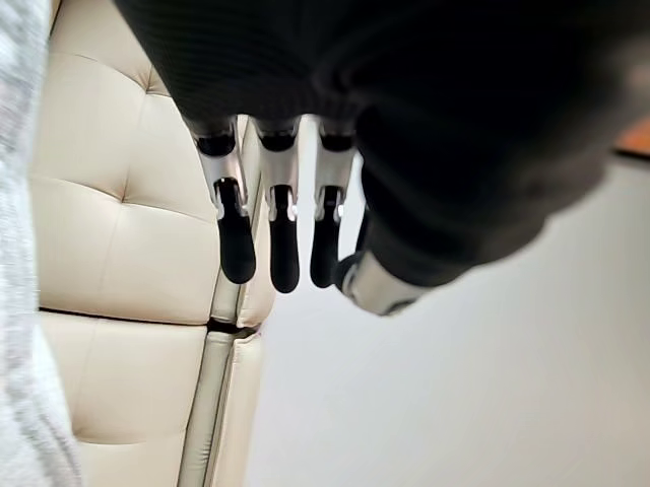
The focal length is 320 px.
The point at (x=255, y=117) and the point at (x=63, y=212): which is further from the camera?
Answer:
the point at (x=63, y=212)
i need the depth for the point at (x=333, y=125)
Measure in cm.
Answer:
11.2 centimeters
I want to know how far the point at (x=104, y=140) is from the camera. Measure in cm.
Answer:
50.0 centimeters
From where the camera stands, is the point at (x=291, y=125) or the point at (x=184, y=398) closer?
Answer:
the point at (x=291, y=125)
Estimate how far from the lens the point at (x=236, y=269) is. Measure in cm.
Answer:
13.8 centimeters
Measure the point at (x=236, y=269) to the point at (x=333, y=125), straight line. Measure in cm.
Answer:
7.1 centimeters
